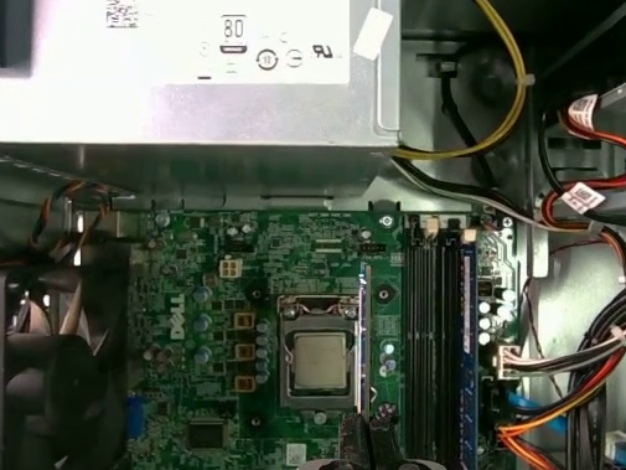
Estimate the real-world distance between the grey power supply located at <67, 88> and the point at <27, 428>. Tell me briefly.
Answer: Around 0.117 m, point to point.
Assess if the point at <101, 425> is at a larger distance from the camera than the point at <123, 129>. Yes or no?
Answer: yes
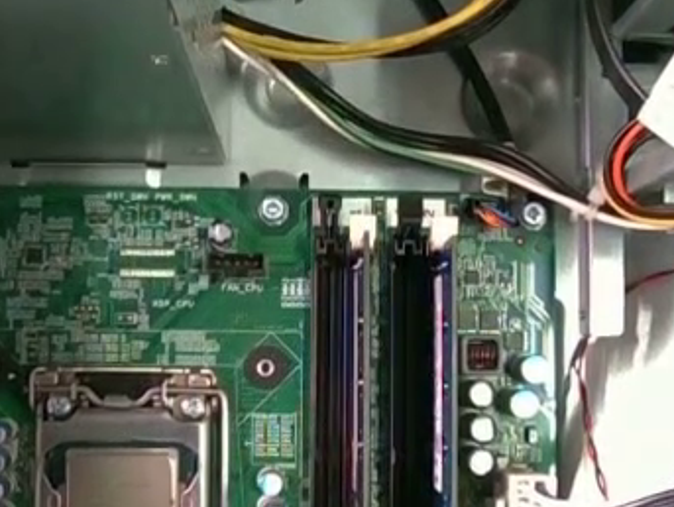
Estimate the real-world distance between the point at <401, 506> and the motherboard located at <148, 258>. Tell me briefly.
Answer: Around 0.096 m, point to point.
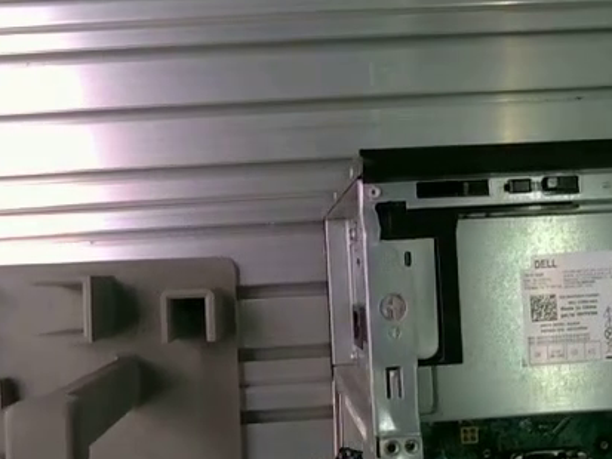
Estimate the real-world distance between the black computer case located at <514, 163> and the grey metal power supply box located at <492, 342>. Tell me briefly.
Answer: Around 0.067 m, point to point.
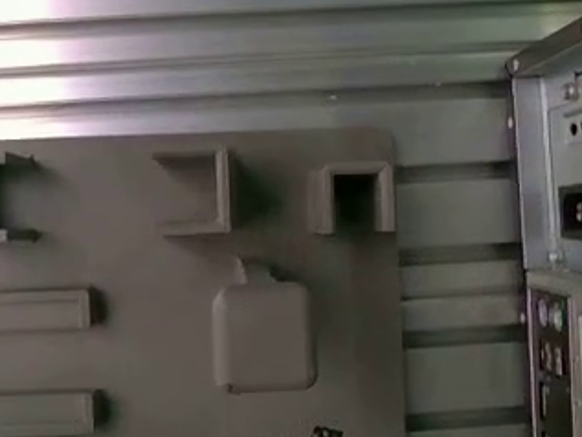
Estimate the real-world distance between the point at <250, 397> and the grey moulded tray located at <166, 259>. Tell me briefly.
Answer: Around 0.075 m, point to point.
